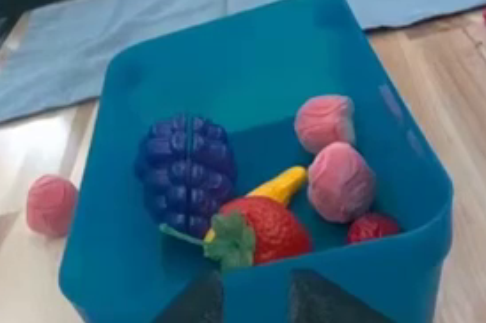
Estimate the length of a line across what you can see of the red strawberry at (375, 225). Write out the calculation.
Actual span ≈ 1.9 cm
Edges: (348, 231), (394, 221)
Span in pixels = √((394 − 348)² + (231 − 221)²) = 47 px
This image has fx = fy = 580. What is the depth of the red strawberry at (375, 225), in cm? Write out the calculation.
Depth = focal length × actual span ÷ span in pixels = 580 × 1.9 ÷ 47 = 23.4 cm
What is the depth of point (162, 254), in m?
0.28
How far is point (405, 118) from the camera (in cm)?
20.7
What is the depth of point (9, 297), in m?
0.29
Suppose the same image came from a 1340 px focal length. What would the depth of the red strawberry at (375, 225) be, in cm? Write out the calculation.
Depth = focal length × actual span ÷ span in pixels = 1340 × 1.9 ÷ 47 = 54.2 cm
